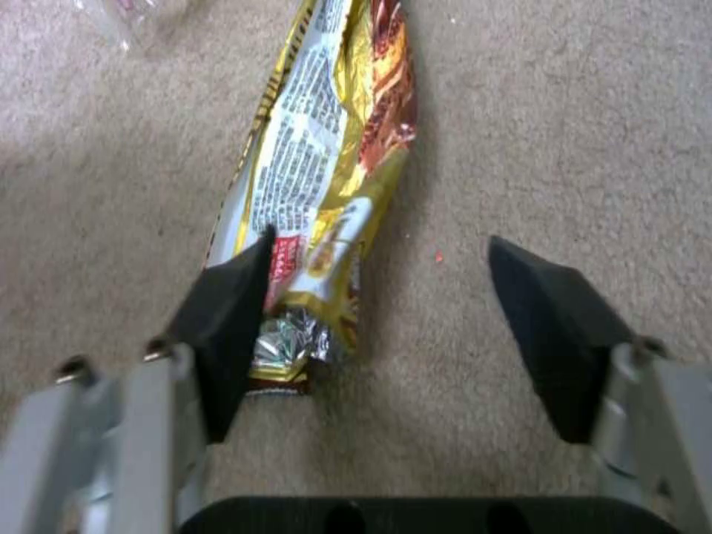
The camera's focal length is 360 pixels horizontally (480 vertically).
If you stretched a string from the point at (x=432, y=44) straight to the wrapper at pixel (x=327, y=170), how long would it be, in inches? Not visible? Then just say unknown.
3in
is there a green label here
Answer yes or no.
No.
